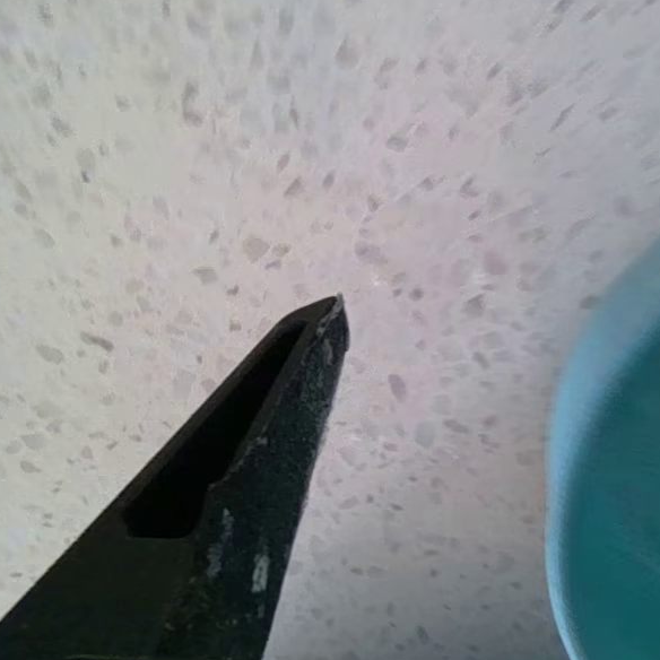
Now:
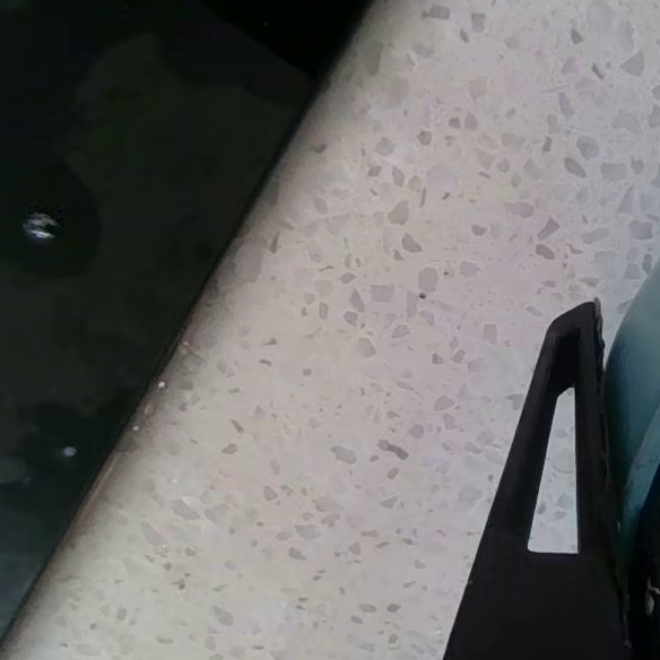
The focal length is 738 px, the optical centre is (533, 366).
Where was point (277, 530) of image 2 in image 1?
[4, 444]
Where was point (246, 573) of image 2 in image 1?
out of view
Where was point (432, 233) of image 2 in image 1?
[79, 111]
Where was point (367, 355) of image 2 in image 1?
[47, 246]
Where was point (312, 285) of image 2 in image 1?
out of view
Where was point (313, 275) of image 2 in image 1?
out of view
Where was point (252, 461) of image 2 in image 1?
out of view
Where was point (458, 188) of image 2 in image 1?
[93, 62]
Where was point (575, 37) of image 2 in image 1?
out of view
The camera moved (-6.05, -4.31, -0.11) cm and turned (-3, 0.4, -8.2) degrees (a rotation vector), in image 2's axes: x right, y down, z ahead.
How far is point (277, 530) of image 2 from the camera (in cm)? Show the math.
In image 1: (4, 444)
Lens distortion: small
With the camera's turn undone = (4, 444) rotated by (3, -0.4, 8.2) degrees = (-6, 329)
Disparity in x = -6 - 277 = -283 px
Pixels from centre = -6 - 533 = -539 px
Depth = (focal length * move right - pixels from centre * move ahead) / disparity = (738 * (-6.05) - (-539) * (-0.11)) / (-283) = (-4464.9 - 59.29) / (-283) = -4524.19 / (-283) = 16.0 cm
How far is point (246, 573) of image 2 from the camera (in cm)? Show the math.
In image 1: out of view, so can't triangulate
Depth ~ 16.1 cm
